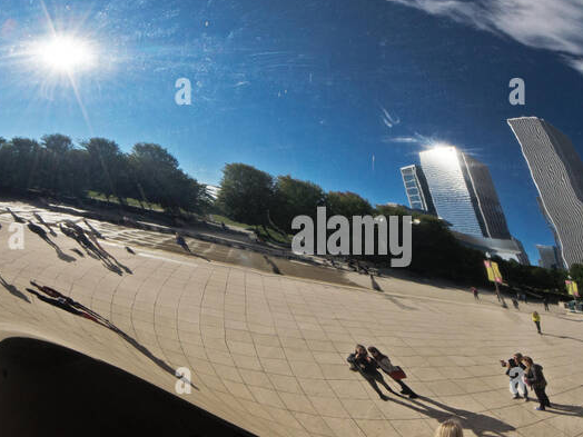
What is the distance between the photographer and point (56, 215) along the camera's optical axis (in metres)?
14.9

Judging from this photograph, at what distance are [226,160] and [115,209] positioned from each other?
108 cm

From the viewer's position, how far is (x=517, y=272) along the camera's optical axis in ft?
44.7

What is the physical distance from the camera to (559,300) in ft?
44.7

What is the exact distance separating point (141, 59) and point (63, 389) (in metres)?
3.62

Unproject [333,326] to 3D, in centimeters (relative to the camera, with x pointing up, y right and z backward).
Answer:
(-85, 33, -1411)

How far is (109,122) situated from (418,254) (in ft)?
9.32

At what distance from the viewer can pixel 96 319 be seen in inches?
597

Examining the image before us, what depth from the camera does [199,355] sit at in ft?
48.4

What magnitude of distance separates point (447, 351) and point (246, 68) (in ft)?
9.09

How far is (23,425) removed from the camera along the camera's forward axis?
55.6 feet

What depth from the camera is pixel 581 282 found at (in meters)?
13.6

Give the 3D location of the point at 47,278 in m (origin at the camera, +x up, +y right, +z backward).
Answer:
(-0.51, -2.06, -15.23)

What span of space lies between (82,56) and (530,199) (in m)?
4.01

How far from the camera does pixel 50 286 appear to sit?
1525cm

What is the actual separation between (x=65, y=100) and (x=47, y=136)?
1.08 ft

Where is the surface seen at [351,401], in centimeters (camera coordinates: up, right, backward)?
(-147, 48, -1435)

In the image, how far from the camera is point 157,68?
14683 mm
